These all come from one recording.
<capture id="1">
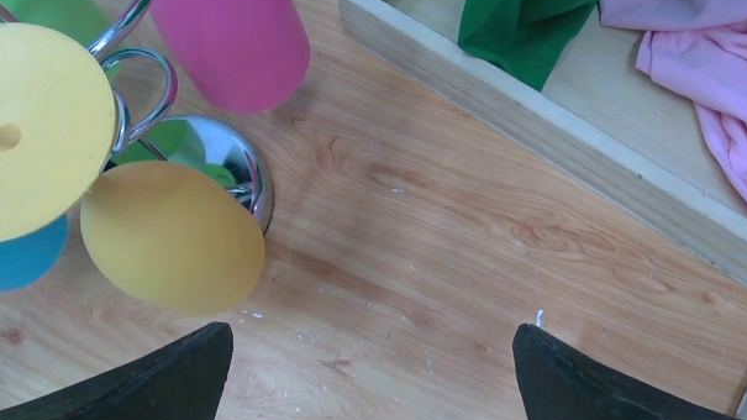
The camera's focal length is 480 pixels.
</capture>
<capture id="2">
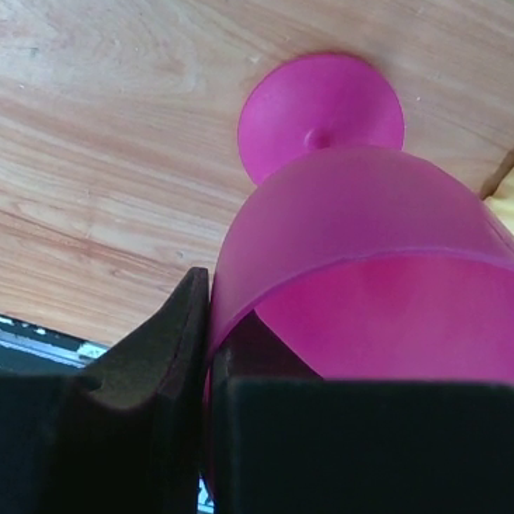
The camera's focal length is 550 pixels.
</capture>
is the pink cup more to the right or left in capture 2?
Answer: Right.
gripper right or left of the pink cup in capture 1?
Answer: Right.
